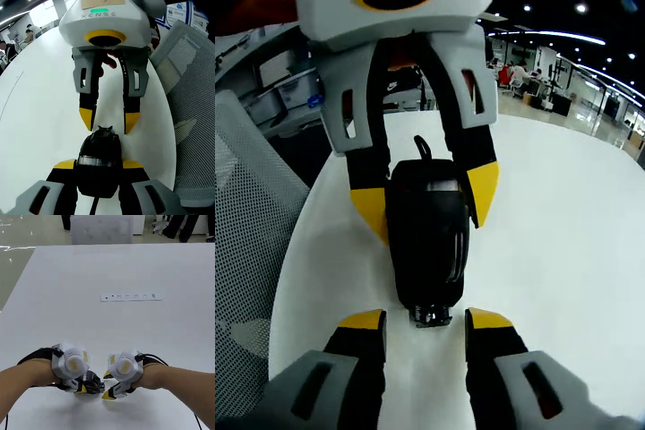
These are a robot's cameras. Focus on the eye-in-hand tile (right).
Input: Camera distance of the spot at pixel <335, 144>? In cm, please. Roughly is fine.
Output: Somewhere near 9 cm.
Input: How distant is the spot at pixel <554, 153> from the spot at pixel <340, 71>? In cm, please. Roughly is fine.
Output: Around 38 cm.
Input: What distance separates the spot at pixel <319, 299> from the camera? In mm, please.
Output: It's 129 mm away.
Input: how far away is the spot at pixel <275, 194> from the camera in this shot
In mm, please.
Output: It's about 178 mm away.
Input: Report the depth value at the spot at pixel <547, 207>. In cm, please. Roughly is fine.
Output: It's about 21 cm away.
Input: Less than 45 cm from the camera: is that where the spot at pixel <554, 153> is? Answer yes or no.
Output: yes
